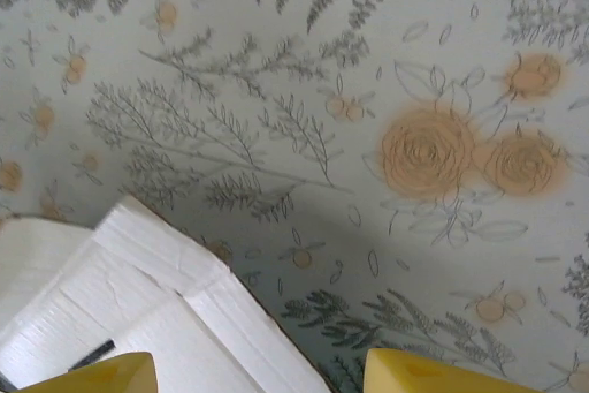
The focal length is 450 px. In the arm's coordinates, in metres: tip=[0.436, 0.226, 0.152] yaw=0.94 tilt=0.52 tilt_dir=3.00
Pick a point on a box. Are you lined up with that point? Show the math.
Box: pixel (229, 350)
Going straight down, the gripper lands at: (329, 275)
Gap right in the picture ~ -0.024 m
Gap up in the picture ~ -0.011 m
Picture right, in the arm's axes = (cos(yaw), sin(yaw)) = (cos(0.94), sin(0.94)) = (0.590, 0.808)
Picture up, in the arm's axes = (-sin(yaw), cos(yaw)) = (-0.808, 0.590)
Move = gap right * picture right + gap up * picture up = -0.024 * (0.590, 0.808) + (-0.011) * (-0.808, 0.590) = (-0.005, -0.026) m
Goal = tip + move = (0.436, 0.226) + (-0.005, -0.026) = (0.431, 0.200) m
Distance to move = sqrt((-0.005)**2 + (-0.026)**2) = 0.026 m
Lined up (within 0.02 m)? 0.026 >= 0.02, so no
